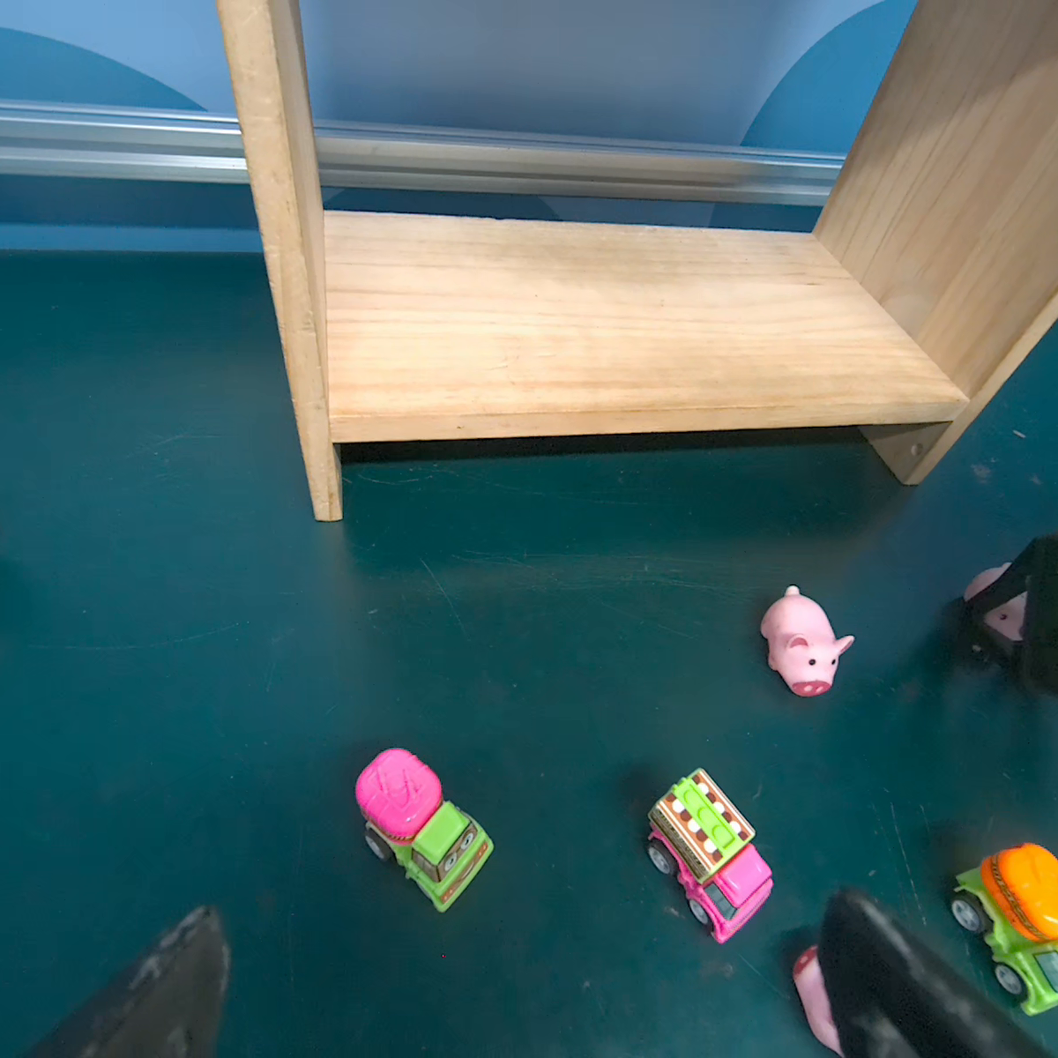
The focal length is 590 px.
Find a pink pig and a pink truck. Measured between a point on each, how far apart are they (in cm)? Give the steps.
Pink pig: at (804, 648), depth ≈ 28.8 cm
Pink truck: at (698, 828), depth ≈ 21.8 cm
Offset in the image plane ≈ 9.1 cm
Depth offset = 28.8 − 21.8 = 7.0 cm
Straight-line distance = √(offset in the image plane² + depth offset²) = √(9.1² + 7.0²) = 11.5 cm
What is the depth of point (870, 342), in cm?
38.0
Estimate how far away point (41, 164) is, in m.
0.365
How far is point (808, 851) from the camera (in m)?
0.254
